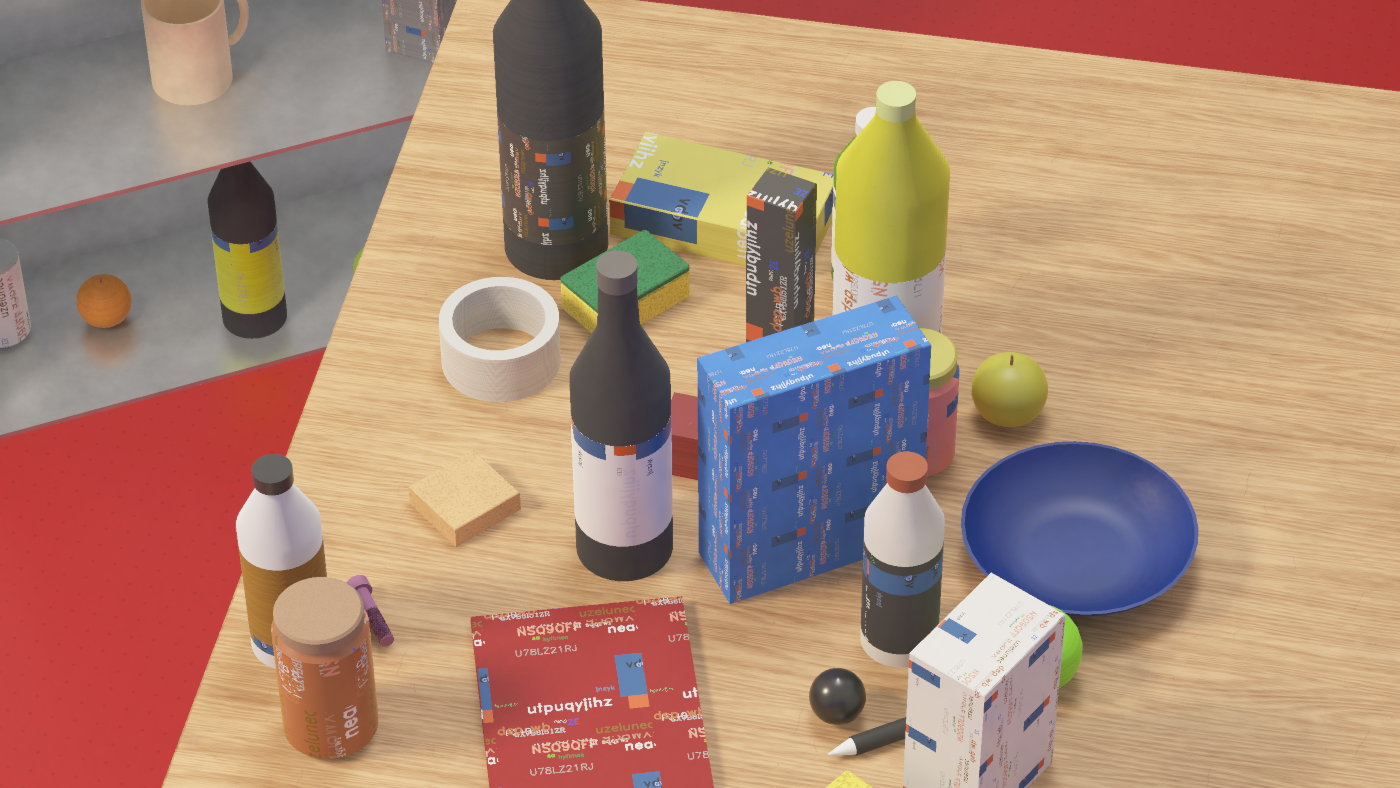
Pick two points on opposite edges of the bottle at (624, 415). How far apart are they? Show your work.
Actual span: about 7.4 cm
Endpoints: (571, 416), (670, 415)
Apparent span = sqrt((670 - 571)^2 + (416 - 415)^2) = 99 px
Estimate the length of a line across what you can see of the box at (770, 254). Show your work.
Actual span: about 5.5 cm
Endpoints: (746, 254), (815, 254)
Apparent span = 815 - 746 = 69 px
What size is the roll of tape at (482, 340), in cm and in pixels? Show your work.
Actual span: about 9.6 cm
Endpoints: (440, 342), (559, 337)
Apparent span = sqrt((559 - 440)^2 + (342 - 337)^2) = 119 px
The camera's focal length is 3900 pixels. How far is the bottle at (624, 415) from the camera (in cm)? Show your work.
Depth = focal length * actual span / apparent span = 3900 * 7.4 / 99 = 291.5 cm
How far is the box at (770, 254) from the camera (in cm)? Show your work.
Depth = focal length * actual span / apparent span = 3900 * 5.5 / 69 = 310.9 cm
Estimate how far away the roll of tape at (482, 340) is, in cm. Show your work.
Depth = focal length * actual span / apparent span = 3900 * 9.6 / 119 = 314.6 cm
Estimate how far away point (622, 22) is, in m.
3.505
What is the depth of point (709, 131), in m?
3.399
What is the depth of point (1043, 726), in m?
2.844
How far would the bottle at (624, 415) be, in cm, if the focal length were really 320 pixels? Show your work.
Depth = focal length * actual span / apparent span = 320 * 7.4 / 99 = 23.9 cm
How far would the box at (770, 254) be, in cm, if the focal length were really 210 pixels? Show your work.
Depth = focal length * actual span / apparent span = 210 * 5.5 / 69 = 16.7 cm
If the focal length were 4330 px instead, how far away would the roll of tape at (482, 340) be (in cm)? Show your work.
Depth = focal length * actual span / apparent span = 4330 * 9.6 / 119 = 349.3 cm
